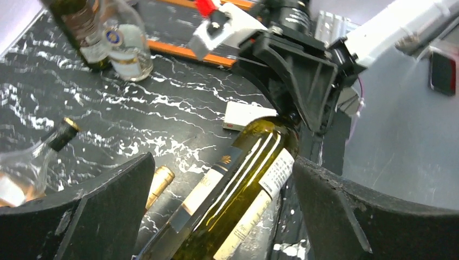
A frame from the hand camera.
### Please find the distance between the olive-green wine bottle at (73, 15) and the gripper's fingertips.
~44.3 centimeters.

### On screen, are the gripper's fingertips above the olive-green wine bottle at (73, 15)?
No.

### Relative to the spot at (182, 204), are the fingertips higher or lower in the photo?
Higher.

